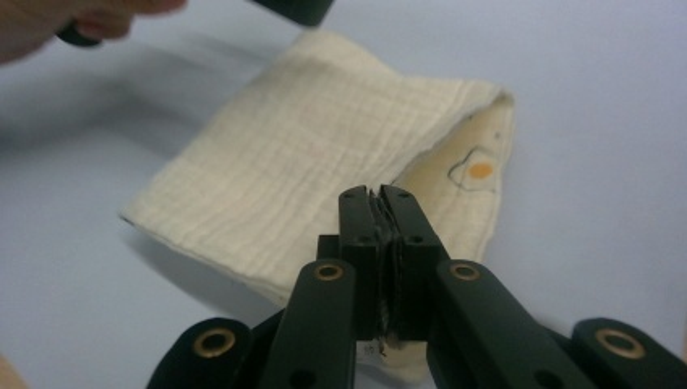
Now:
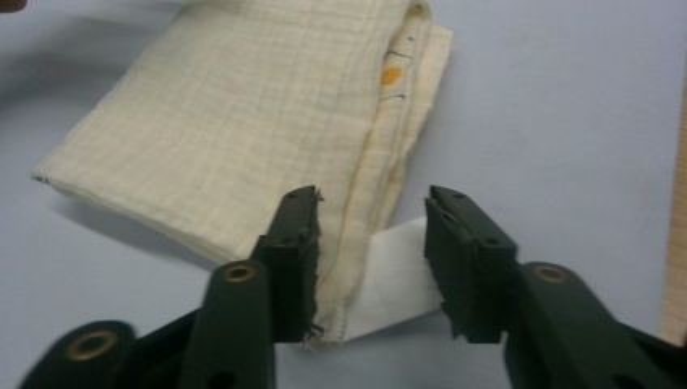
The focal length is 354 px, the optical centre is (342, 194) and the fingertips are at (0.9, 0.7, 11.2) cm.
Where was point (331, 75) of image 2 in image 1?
[411, 148]
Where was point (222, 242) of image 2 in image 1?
[284, 282]
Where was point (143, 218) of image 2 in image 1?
[213, 262]
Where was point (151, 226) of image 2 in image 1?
[220, 270]
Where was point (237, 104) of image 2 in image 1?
[314, 166]
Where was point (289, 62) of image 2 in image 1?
[372, 132]
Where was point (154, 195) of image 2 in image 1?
[225, 241]
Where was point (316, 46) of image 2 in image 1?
[401, 120]
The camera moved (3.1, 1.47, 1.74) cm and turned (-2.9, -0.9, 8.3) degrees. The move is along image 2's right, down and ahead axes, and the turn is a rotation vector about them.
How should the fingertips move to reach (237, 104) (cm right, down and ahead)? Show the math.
In image 1: (314, 166)
Lens distortion: small
Corrected for the turn = (314, 166) rotated by (2.9, 0.9, -8.3) degrees = (314, 152)
Shift in x = 314 − 237 = 77 px
Pixels from centre = 314 − 342 = -28 px
Depth = (focal length × move right − pixels from centre × move ahead) ÷ shift = (354 × 3.1 − (-28) × 1.74) ÷ 77 = (1097.4 − (-48.72)) ÷ 77 = 1146.12 ÷ 77 = 14.9 cm
Right of the camera = (x − centre x) × depth ÷ focal length = (237 − 342) × 14.9 ÷ 354 = -4.4 cm
Down from the camera = (y − centre y) × depth ÷ focal length = (104 − 194) × 14.9 ÷ 354 = -3.8 cm
Offset = (right, down, depth) − fingertips = (-4.4, -3.8, 14.9) − (0.9, 0.7, 11.2) = (-5.3, -4.5, 3.7) cm
Would the fingertips close on that exact spot? no
